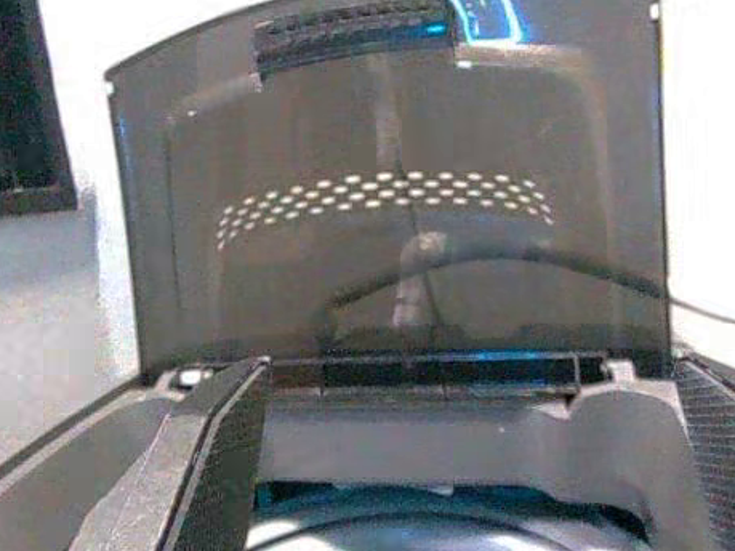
larger camera distance the surface at column 148, row 311 or the surface at column 465, row 418 ... The surface at column 148, row 311.
closer to viewer the surface at column 234, row 506 vs the surface at column 724, row 58 ... The surface at column 234, row 506.
shallower of the surface at column 21, row 375 and the surface at column 425, row 423 ... The surface at column 425, row 423.
the surface at column 351, row 377 z distance from camera ... 49.7 cm.
distance the surface at column 148, row 311 to the surface at column 234, row 506 ... 48.1 cm.
